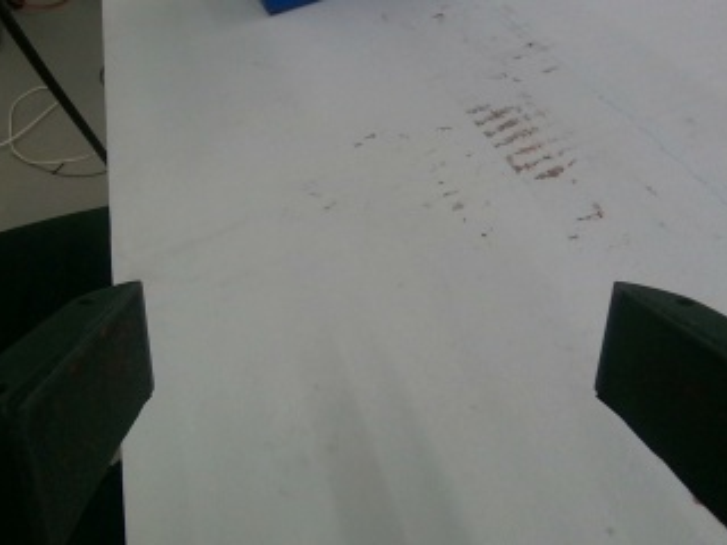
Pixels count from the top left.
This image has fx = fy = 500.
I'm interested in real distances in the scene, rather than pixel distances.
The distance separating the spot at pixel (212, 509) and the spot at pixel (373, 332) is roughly 9.7 cm.
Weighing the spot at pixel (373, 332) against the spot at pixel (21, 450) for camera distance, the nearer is the spot at pixel (21, 450).
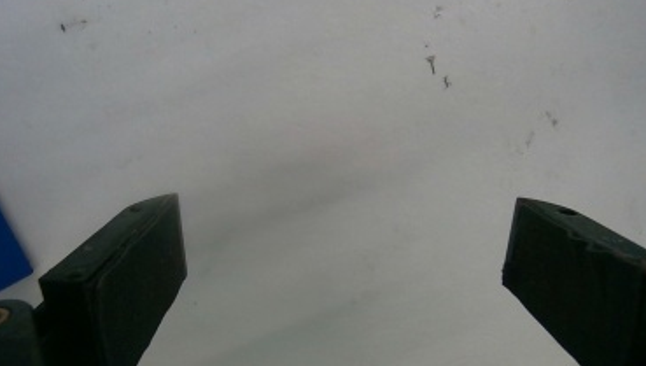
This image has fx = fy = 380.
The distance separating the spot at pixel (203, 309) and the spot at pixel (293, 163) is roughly 7.3 cm.
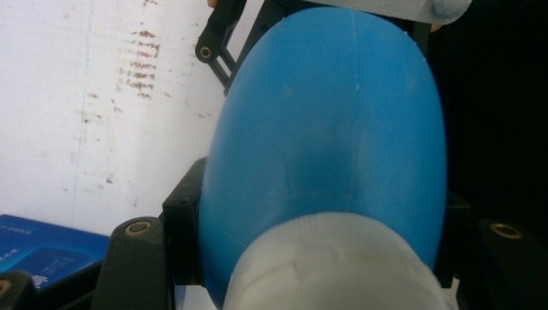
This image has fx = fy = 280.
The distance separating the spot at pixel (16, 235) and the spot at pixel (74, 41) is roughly 23.3 cm.
